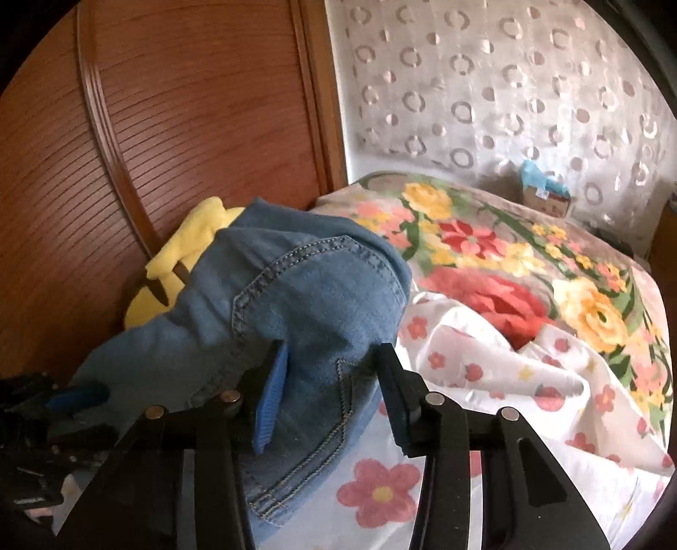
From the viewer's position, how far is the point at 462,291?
1.884 feet

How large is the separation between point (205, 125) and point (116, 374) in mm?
644

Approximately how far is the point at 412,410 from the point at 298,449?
48 millimetres

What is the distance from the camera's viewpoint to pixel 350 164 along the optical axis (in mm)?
1950

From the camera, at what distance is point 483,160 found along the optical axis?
1310 millimetres

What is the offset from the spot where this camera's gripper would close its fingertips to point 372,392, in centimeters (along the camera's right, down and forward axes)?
(1.8, 1.3, -2.3)

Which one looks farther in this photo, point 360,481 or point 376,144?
point 376,144

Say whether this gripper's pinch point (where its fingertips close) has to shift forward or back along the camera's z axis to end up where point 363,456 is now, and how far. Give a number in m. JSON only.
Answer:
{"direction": "forward", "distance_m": 0.021}

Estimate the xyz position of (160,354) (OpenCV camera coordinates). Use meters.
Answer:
(-0.110, 0.048, 0.138)

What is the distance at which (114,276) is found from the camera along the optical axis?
49.5 cm

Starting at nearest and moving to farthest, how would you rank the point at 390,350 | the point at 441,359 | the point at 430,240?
the point at 390,350 < the point at 441,359 < the point at 430,240

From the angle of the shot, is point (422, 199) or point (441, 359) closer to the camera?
point (441, 359)

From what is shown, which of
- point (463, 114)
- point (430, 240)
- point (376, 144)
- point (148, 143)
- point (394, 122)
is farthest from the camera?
point (376, 144)

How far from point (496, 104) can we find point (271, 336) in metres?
1.696

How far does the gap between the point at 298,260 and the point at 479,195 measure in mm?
1041

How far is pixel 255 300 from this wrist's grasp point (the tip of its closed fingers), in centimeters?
4.8

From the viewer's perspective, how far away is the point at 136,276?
1.807ft

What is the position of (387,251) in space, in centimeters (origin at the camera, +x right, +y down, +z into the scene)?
(3.0, -1.6, 13.7)

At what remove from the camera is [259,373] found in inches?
3.50

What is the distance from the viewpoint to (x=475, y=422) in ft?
0.213

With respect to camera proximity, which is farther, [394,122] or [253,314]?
[394,122]

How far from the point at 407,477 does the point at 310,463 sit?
0.102 meters

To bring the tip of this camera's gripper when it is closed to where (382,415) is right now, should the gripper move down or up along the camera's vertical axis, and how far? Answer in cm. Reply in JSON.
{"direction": "down", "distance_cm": 6.2}

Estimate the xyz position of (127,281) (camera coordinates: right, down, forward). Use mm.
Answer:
(-532, 4, 530)

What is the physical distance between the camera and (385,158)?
5.658 ft

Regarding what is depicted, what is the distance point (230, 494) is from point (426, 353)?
1.326ft

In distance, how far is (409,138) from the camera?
1516 mm
